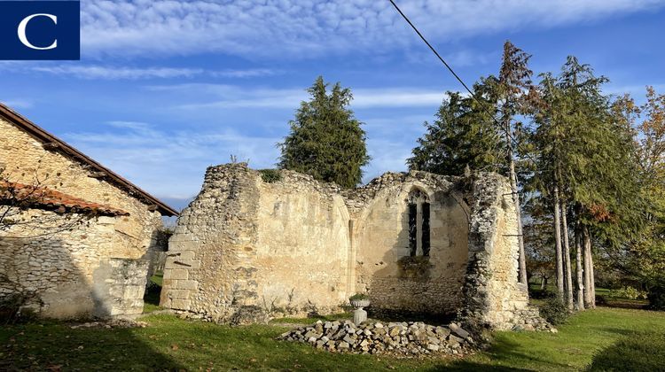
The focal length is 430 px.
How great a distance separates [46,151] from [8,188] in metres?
8.24

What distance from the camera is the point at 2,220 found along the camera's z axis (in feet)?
23.1

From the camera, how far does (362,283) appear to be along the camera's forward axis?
19500mm

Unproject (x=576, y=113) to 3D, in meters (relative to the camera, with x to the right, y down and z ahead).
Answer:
(12.66, -3.75, 22.19)

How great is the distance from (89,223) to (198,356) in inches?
186

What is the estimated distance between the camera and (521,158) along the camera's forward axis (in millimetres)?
22875

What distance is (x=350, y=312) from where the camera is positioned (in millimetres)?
18484

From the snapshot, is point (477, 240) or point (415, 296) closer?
point (477, 240)

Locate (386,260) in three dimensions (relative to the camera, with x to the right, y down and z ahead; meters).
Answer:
(2.43, 3.39, 19.36)

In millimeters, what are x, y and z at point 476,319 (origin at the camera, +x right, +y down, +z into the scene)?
(4786, 4432, 14219)

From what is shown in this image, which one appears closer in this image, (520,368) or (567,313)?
(520,368)

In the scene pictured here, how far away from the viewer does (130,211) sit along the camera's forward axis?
17.2 meters

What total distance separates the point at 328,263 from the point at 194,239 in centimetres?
589

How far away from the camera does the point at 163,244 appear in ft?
62.4

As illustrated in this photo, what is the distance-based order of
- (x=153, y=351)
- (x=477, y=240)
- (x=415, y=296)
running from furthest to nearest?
(x=415, y=296) → (x=477, y=240) → (x=153, y=351)

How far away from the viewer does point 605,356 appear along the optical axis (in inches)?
402

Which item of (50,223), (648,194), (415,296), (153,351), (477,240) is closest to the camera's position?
(153,351)

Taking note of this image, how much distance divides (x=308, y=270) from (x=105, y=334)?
8.49 meters

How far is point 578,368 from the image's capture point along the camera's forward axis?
32.3ft

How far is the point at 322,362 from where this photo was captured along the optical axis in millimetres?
9320

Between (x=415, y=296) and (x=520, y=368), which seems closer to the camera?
(x=520, y=368)

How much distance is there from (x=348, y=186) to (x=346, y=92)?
7690 mm

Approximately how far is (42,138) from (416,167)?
2328cm
